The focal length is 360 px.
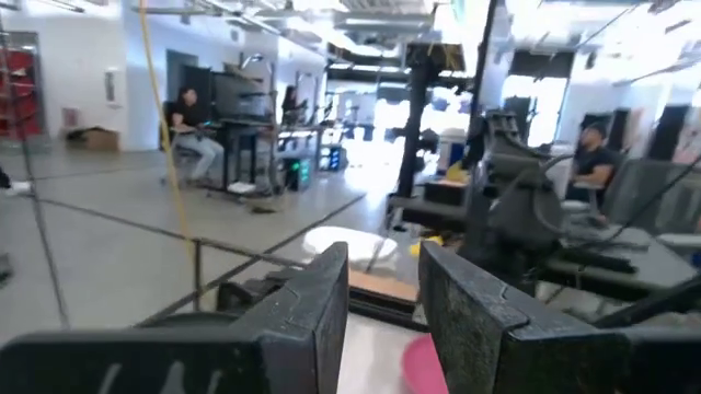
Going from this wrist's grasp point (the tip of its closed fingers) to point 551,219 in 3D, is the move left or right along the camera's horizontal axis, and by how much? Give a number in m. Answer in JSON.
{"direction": "right", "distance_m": 0.200}

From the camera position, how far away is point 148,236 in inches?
109.80

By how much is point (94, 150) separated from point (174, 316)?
6.29 m

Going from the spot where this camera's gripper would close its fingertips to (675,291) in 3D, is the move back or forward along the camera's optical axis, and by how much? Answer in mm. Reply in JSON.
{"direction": "forward", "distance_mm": 394}

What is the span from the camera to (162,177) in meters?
4.55

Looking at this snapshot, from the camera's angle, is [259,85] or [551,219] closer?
[551,219]

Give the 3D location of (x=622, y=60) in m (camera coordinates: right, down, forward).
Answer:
(3.377, -1.749, 4.397)

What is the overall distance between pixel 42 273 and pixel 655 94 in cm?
622.0

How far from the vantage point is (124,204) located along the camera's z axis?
3.44 metres

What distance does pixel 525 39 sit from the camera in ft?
15.21

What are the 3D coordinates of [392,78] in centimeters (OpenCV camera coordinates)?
(54.0, -168.2, 488.9)

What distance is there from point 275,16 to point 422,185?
16.231 ft

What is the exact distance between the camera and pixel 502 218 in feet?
1.32

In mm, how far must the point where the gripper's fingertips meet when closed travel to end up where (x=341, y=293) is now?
26

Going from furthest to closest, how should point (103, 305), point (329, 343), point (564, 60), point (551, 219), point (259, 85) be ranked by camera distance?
point (564, 60)
point (259, 85)
point (103, 305)
point (551, 219)
point (329, 343)

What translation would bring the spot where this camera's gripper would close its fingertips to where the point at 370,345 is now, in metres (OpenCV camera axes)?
(0.017, 0.213, 0.456)

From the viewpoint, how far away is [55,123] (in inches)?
202.34

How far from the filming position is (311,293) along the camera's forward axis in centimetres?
7.1

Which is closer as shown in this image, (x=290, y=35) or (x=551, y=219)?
(x=551, y=219)

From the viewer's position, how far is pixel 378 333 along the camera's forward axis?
1.968ft

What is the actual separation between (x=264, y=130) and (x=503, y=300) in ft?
13.85

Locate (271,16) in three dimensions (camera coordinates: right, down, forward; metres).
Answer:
(-1.179, -2.618, 5.036)

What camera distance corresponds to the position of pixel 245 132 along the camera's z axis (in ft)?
12.86

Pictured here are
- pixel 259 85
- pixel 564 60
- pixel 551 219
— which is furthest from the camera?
pixel 564 60

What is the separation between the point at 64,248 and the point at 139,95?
11.921ft

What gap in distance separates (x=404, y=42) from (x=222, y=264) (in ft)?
13.30

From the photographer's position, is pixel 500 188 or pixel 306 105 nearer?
pixel 500 188
